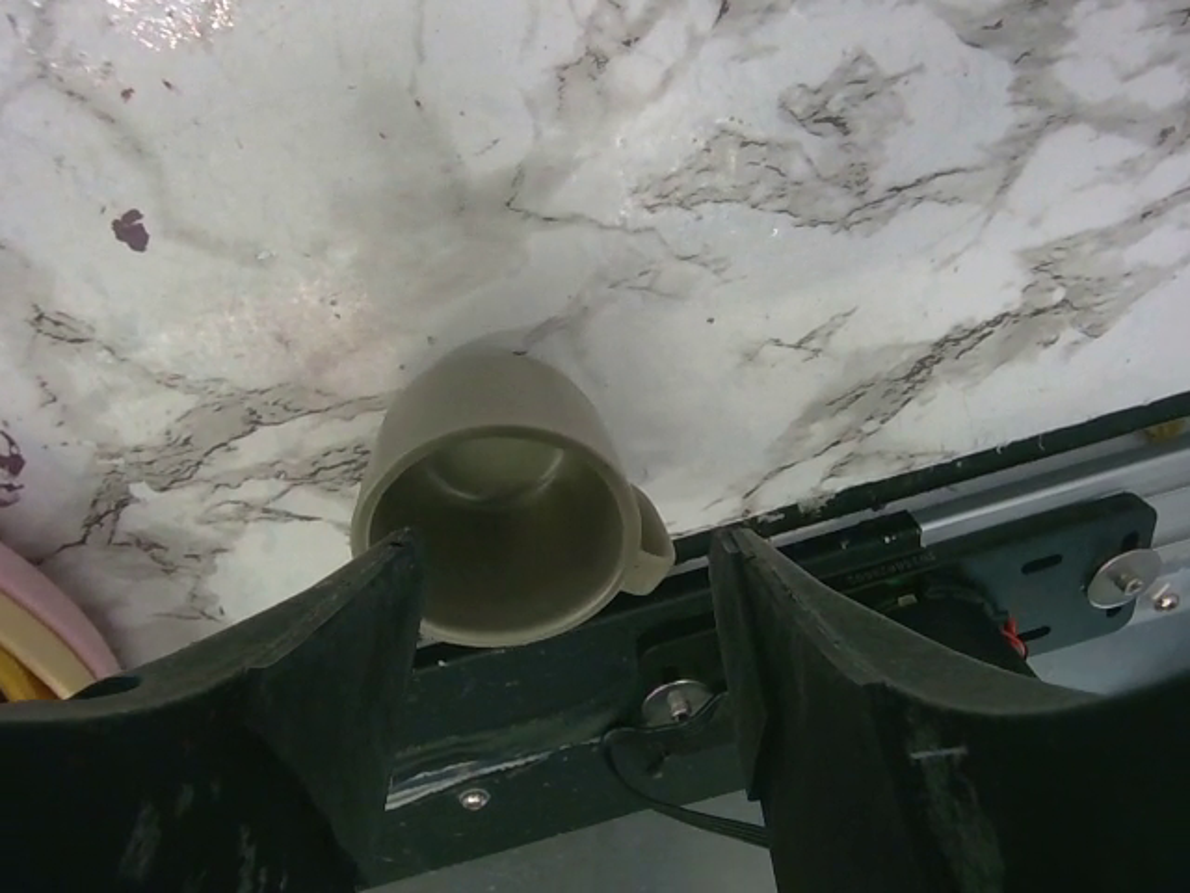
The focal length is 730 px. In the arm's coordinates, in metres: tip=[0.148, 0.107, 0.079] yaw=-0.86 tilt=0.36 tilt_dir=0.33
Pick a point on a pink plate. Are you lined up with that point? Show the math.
Pink plate: at (23, 581)
Going straight down, the gripper lands at: (546, 392)
Offset right in the picture ≈ -0.142 m
Offset up in the picture ≈ -0.031 m
Picture right, in the arm's axes = (cos(yaw), sin(yaw)) = (cos(-0.86), sin(-0.86)) = (0.652, -0.758)
Picture up, in the arm's axes = (-sin(yaw), cos(yaw)) = (0.758, 0.652)
Move = offset right × picture right + offset up × picture up = -0.142 × (0.652, -0.758) + (-0.031) × (0.758, 0.652) = (-0.116, 0.087) m
New position = tip + move = (0.148, 0.107) + (-0.116, 0.087) = (0.032, 0.194) m
Length of the move = √((-0.116)² + 0.087²) = 0.145 m
Lined up (within 0.02 m)? 0.145 ≥ 0.02, so no
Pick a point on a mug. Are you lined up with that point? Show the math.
Mug: at (493, 460)
Going straight down, the gripper lands at: (546, 392)
Offset right in the picture ≈ -0.017 m
Offset up in the picture ≈ -0.018 m
Picture right, in the arm's axes = (cos(yaw), sin(yaw)) = (cos(-0.86), sin(-0.86)) = (0.652, -0.758)
Picture up, in the arm's axes = (-sin(yaw), cos(yaw)) = (0.758, 0.652)
Move = offset right × picture right + offset up × picture up = -0.017 × (0.652, -0.758) + (-0.018) × (0.758, 0.652) = (-0.025, 0.001) m
New position = tip + move = (0.148, 0.107) + (-0.025, 0.001) = (0.123, 0.108) m
Length of the move = √((-0.025)² + 0.001²) = 0.025 m
Lined up (within 0.02 m)? 0.025 ≥ 0.02, so no
